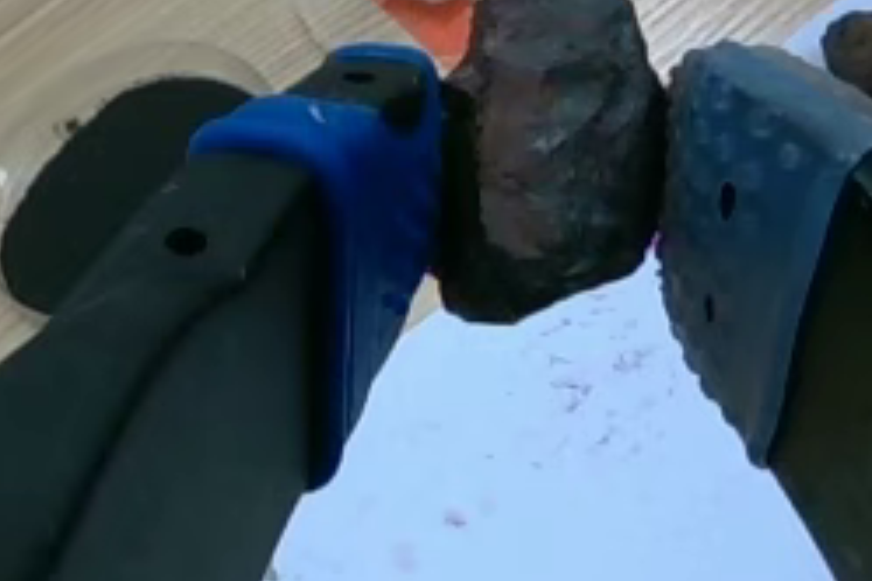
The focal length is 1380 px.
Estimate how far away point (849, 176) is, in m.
0.10
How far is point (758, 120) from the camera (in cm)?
11.3
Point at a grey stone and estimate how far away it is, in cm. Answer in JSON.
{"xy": [551, 183], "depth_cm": 12.4}
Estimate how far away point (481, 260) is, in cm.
13.5
